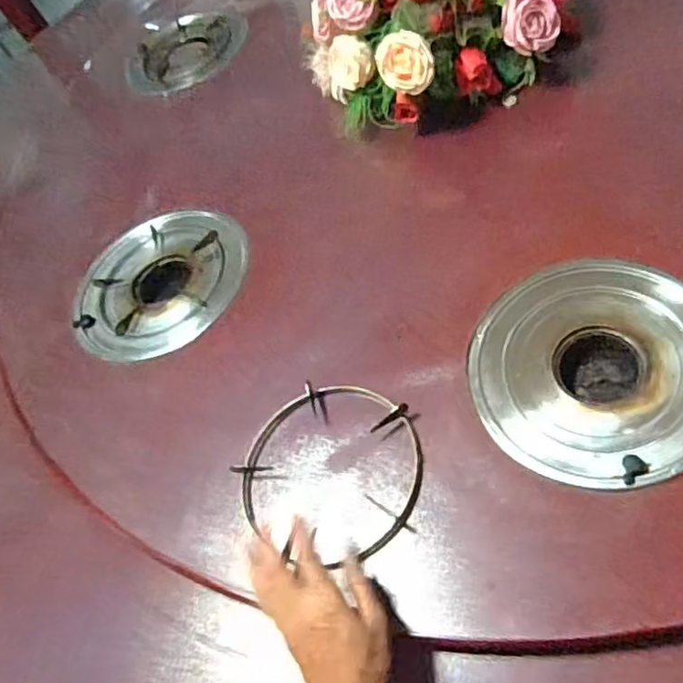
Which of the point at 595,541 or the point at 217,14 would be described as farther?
the point at 217,14

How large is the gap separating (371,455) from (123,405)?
34.6 centimetres

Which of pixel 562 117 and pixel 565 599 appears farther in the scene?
pixel 562 117

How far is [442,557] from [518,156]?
56.5 cm

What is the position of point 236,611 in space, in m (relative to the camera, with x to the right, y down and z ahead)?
(-0.104, 0.275, 0.678)

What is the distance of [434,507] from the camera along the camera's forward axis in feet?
1.995

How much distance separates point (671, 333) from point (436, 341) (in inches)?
9.73

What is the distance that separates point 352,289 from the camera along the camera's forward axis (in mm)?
794

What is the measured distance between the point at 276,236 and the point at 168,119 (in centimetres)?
42.4

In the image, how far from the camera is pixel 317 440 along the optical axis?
0.685 meters

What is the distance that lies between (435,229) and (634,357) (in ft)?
0.944

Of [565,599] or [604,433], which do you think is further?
[604,433]

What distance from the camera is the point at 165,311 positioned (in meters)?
0.881

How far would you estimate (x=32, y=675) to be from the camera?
78.5 cm

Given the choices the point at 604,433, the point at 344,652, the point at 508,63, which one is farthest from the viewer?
the point at 508,63

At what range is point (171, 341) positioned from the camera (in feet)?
2.898

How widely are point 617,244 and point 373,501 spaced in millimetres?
416

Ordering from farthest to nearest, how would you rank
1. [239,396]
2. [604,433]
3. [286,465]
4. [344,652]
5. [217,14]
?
[217,14]
[239,396]
[286,465]
[604,433]
[344,652]

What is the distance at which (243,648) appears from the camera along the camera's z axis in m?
0.664

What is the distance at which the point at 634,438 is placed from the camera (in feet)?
1.900

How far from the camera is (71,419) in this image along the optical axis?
83.4cm

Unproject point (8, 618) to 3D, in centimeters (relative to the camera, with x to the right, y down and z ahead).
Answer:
(-39.7, 33.1, 82.7)

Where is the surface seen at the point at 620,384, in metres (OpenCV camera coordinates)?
(0.300, 0.047, 0.652)
